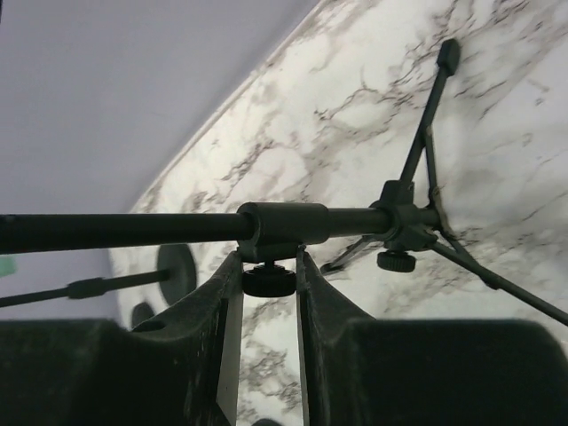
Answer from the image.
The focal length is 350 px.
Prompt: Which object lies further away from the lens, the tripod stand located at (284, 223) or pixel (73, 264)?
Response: Pixel (73, 264).

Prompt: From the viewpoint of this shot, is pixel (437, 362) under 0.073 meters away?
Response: Yes.

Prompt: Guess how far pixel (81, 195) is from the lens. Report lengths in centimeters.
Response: 57 centimeters.

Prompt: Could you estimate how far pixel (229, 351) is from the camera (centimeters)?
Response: 10 centimeters.

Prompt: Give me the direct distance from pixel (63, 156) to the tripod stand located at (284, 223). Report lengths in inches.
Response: 17 inches.

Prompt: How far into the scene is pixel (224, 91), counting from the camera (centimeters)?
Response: 42 centimeters.

